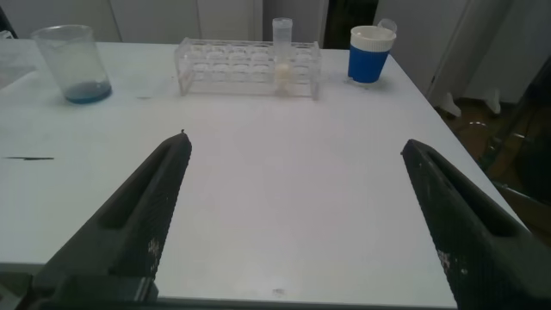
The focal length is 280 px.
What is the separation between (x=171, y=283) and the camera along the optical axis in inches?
9.56

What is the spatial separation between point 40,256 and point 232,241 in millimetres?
178

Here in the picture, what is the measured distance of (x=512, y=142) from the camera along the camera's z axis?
150.8 centimetres

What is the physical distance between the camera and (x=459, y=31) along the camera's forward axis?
1371 mm

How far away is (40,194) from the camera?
1.026ft

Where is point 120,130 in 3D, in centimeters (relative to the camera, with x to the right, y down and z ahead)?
(-22.3, -4.0, 40.5)

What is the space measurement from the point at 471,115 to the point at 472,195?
2.037m

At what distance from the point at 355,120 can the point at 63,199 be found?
0.398 m

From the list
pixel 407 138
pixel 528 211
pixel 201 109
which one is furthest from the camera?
pixel 528 211

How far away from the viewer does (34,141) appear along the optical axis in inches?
15.03

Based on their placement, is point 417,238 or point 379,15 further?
point 379,15

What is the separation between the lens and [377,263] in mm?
261

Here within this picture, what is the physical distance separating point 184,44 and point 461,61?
5.579 feet

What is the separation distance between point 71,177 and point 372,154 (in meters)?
0.379

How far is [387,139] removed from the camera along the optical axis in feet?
1.321

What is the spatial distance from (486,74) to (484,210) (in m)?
2.168

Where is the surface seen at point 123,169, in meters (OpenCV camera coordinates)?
(-0.186, 0.014, 0.345)

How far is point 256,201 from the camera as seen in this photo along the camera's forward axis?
312mm

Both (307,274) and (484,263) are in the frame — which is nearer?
(484,263)

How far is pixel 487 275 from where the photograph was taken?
0.227 feet

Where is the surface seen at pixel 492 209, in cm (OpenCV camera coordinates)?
(6.3, 1.5, 7.9)

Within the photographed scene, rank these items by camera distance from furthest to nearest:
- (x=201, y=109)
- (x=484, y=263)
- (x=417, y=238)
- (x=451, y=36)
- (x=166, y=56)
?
(x=451, y=36)
(x=166, y=56)
(x=201, y=109)
(x=417, y=238)
(x=484, y=263)

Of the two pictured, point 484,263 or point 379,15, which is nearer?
point 484,263
